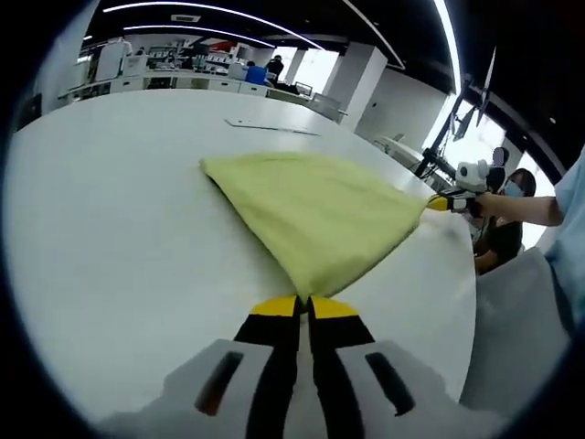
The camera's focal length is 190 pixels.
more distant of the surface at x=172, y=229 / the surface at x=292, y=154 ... The surface at x=292, y=154
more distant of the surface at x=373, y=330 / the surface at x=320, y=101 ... The surface at x=320, y=101
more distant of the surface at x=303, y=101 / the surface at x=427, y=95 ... The surface at x=427, y=95
